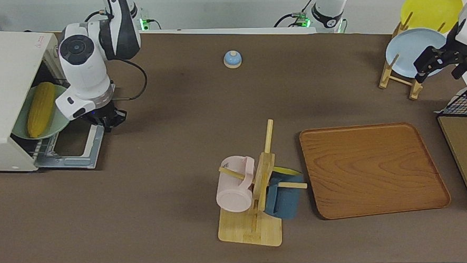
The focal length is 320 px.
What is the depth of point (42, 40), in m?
0.930
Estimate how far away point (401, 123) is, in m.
1.019
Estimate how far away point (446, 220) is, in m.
0.856
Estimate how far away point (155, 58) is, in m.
1.169
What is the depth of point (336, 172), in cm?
91.9
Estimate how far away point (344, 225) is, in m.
0.843
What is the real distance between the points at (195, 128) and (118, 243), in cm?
37.5
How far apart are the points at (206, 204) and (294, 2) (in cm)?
142.6
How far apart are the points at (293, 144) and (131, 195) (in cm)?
48.7
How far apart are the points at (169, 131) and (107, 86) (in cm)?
28.2
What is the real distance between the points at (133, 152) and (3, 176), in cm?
35.4
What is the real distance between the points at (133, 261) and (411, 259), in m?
0.679
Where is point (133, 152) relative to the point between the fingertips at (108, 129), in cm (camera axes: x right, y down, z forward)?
8.0, 6.7, -1.5
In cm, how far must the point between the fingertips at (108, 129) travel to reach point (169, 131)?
18.2
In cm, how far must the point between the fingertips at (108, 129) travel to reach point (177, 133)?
20.6
